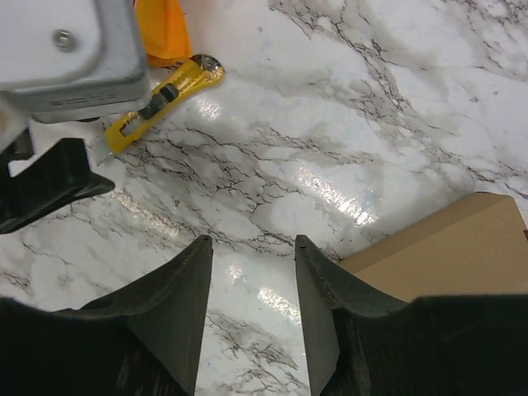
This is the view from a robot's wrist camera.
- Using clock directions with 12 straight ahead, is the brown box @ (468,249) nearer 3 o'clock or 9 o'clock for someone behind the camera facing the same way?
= 3 o'clock
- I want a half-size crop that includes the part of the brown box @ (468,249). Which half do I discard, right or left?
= left
